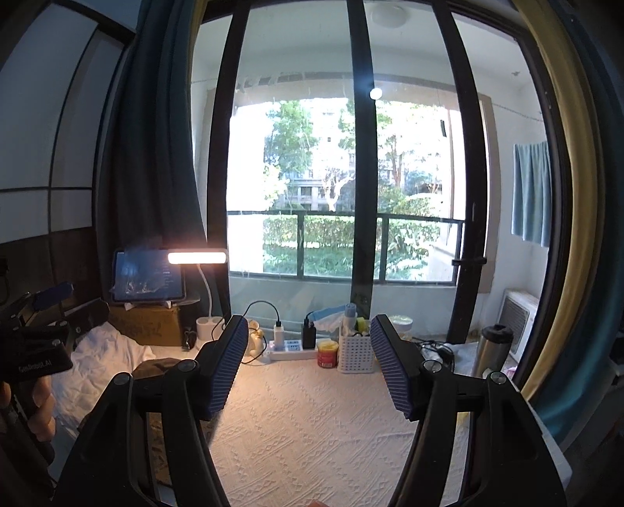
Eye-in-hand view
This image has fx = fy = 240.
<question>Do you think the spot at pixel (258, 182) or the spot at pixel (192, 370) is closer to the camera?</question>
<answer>The spot at pixel (192, 370).</answer>
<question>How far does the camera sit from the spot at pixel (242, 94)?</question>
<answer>659 mm.</answer>
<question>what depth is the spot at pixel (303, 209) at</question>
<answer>715 mm.</answer>
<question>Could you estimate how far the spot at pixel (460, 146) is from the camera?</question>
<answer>579 mm.</answer>
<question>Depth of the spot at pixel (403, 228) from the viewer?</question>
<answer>679 mm.</answer>
